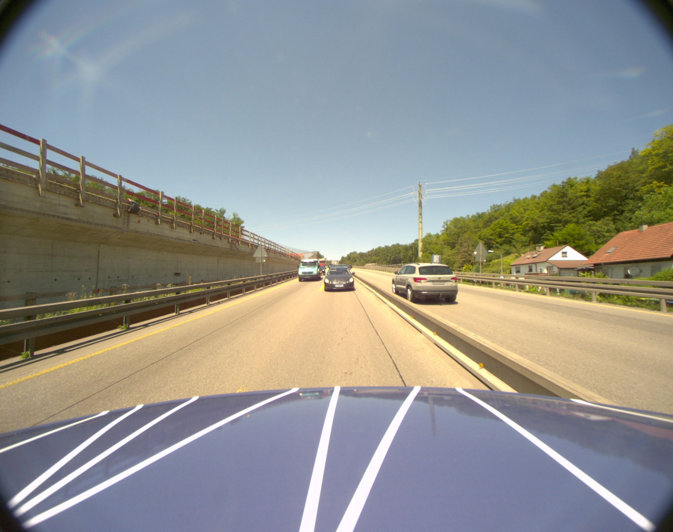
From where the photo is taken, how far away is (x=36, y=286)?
7.95 metres

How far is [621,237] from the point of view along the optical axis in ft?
105

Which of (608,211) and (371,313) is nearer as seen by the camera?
(371,313)

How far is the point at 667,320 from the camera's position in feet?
21.6

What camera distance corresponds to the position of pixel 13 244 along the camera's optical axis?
7.38 meters

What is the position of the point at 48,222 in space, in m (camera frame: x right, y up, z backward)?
(-9.11, 1.46, -7.45)

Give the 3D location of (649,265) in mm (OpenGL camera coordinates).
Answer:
(34263, 338, -25974)

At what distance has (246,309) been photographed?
966 centimetres

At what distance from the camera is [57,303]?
8543mm

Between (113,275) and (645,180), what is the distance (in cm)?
8703

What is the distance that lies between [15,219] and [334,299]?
34.7ft

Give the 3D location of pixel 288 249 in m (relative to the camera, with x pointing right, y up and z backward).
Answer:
(-9.67, 3.75, -46.46)

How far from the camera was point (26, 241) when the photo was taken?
300 inches

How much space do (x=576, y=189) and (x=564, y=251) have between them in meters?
39.2

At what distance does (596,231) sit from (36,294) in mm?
76990

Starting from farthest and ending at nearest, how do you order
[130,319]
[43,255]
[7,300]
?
[43,255] > [7,300] > [130,319]

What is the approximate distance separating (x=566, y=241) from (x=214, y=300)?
220 ft

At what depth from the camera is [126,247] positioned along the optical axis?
1110 cm

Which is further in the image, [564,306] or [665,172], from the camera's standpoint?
[665,172]

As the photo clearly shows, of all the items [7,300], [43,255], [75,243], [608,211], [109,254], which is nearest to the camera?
[7,300]

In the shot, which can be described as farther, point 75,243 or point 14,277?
point 75,243

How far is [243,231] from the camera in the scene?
22.5m

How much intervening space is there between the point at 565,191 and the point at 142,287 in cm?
8189
